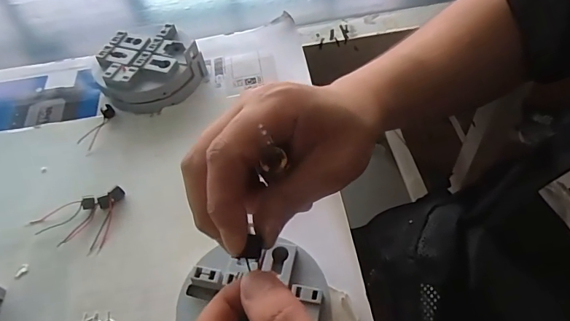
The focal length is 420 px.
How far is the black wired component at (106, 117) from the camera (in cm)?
40.7
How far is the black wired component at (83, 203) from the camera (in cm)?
34.8
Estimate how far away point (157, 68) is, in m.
0.410
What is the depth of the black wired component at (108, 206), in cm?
34.5
